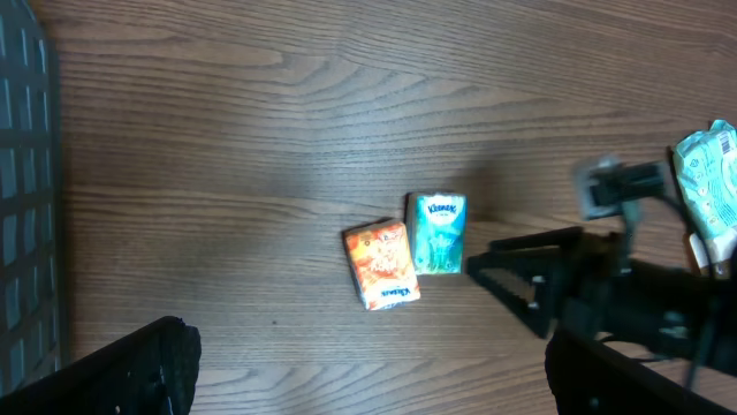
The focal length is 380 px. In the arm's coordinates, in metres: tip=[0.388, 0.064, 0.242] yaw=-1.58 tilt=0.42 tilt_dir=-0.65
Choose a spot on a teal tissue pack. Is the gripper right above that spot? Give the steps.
Teal tissue pack: at (435, 209)
Where the gripper would land: (298, 211)
Offset right in the picture ≈ 0.119 m
Offset up in the picture ≈ 0.003 m
Picture right, in the arm's axes = (cos(yaw), sin(yaw)) = (cos(-1.58), sin(-1.58)) = (-0.009, -1.000)
Picture up, in the arm's axes = (-sin(yaw), cos(yaw)) = (1.000, -0.009)
Move = offset right * picture right + offset up * picture up = 0.119 * (-0.009, -1.000) + 0.003 * (1.000, -0.009) = (0.002, -0.119) m
Target = tip + move = (0.388, 0.064) + (0.002, -0.119) = (0.390, -0.055) m
Length of the move = sqrt(0.002^2 + (-0.119)^2) = 0.119 m
Lined up (within 0.02 m)? 0.119 >= 0.02, so no
